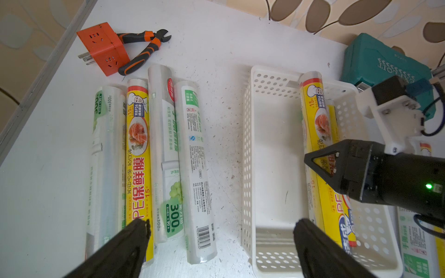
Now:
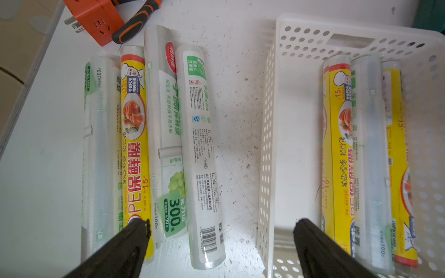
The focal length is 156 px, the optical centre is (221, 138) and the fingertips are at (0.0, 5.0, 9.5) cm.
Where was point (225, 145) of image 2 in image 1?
[214, 160]
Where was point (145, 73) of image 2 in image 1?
[149, 101]
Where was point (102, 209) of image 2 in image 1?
[108, 217]
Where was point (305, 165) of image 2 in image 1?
[276, 175]
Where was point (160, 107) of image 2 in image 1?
[163, 128]
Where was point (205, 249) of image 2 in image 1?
[201, 245]
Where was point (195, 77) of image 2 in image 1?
[191, 106]
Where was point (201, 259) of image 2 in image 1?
[197, 254]
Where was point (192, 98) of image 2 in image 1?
[189, 122]
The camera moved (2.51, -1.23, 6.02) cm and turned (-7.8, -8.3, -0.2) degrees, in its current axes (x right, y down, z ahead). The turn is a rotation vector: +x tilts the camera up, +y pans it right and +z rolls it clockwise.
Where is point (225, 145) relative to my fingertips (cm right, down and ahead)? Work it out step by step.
Match in image 1: (214, 160)
Lens distortion: small, but non-square pixels can throw off triangulation
Depth by eye ≈ 26.9 cm
Right of the camera = (x − centre x) × depth ÷ focal length = (225 − 221) × 26.9 ÷ 156 = 0.7 cm
Down from the camera = (y − centre y) × depth ÷ focal length = (145 − 138) × 26.9 ÷ 156 = 1.2 cm
Offset = (right, down, depth) − fingertips = (0.7, 1.2, 26.9) − (0.0, 5.0, 9.5) = (0.7, -3.8, 17.4) cm
Is that point where the fingertips would close? no
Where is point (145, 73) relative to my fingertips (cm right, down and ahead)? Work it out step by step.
Match in image 1: (149, 101)
Lens distortion: small
Without the rotation = (149, 101) rotated by (7.8, 8.3, 0.2) degrees = (173, 80)
Disparity in x = 173 − 145 = 28 px
Pixels from centre = 173 − 221 = -48 px
Depth = (focal length × move right − pixels from centre × move ahead) ÷ disparity = (156 × 2.51 − (-48) × 6.02) ÷ 28 = (391.56 − (-288.96)) ÷ 28 = 680.52 ÷ 28 = 24.3 cm
Right of the camera ≈ -11.9 cm
Down from the camera ≈ -9.4 cm
Offset = (right, down, depth) − fingertips = (-11.9, -9.4, 24.3) − (0.0, 5.0, 9.5) = (-11.9, -14.4, 14.8) cm
Is that point where the fingertips would close? no
